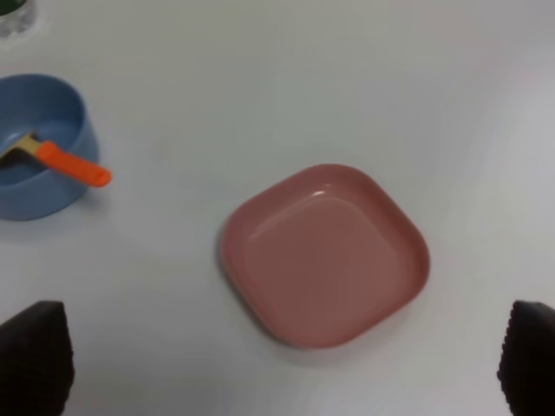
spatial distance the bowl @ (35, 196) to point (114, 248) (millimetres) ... 69
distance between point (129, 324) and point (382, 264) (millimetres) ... 192
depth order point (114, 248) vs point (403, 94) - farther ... point (403, 94)
